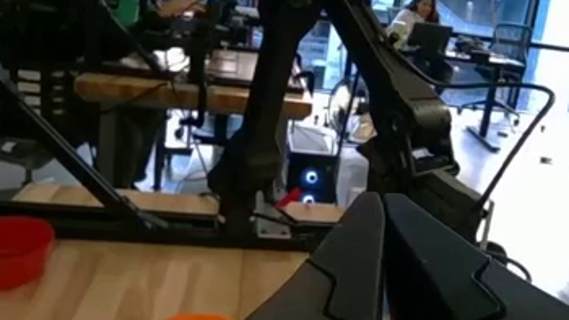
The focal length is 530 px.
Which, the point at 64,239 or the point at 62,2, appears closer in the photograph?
the point at 64,239

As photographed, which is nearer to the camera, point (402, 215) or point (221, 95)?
point (402, 215)

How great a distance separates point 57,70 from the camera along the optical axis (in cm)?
180.8

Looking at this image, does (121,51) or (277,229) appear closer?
(277,229)

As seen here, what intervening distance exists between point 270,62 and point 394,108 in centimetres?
23.1

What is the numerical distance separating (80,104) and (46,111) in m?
0.112

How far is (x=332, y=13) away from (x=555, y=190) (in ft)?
12.038

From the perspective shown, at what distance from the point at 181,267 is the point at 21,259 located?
194 millimetres

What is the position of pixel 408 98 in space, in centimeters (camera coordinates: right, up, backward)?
(12.7, 6.3, -52.6)

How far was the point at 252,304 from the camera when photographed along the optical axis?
0.688 m

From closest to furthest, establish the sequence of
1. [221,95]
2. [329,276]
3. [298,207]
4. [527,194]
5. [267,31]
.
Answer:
[329,276], [267,31], [298,207], [221,95], [527,194]

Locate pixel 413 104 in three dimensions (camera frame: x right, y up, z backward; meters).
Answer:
(0.131, 0.056, -0.522)

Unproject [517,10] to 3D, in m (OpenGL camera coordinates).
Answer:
(2.164, 1.386, -4.640)

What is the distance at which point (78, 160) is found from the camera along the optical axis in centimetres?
76.2

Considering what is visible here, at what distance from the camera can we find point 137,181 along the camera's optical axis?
2.237 meters

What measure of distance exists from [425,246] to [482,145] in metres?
4.783

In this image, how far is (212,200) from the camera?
3.092 ft

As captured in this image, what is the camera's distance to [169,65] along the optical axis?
190.4 cm

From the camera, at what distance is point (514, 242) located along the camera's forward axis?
2908 mm

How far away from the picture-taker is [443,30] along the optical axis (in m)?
3.980

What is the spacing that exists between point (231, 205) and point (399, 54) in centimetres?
36.5

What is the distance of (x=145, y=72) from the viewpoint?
1.829 meters

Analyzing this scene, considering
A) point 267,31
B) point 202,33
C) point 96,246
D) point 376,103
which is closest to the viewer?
point 376,103
